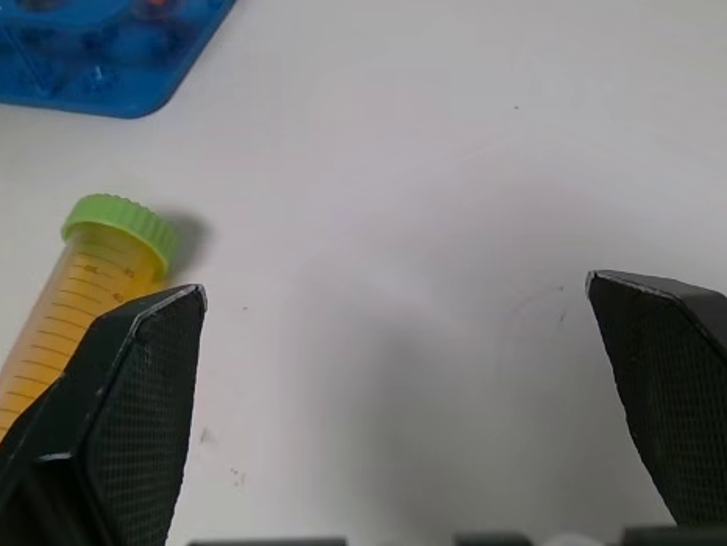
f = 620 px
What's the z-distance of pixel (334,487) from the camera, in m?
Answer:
0.155 m
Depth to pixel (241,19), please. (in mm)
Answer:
286 mm
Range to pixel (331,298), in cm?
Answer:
19.0 cm
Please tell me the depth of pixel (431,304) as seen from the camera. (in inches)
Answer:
7.3 in
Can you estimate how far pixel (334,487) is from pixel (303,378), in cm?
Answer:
3.3 cm
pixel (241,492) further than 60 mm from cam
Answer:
yes
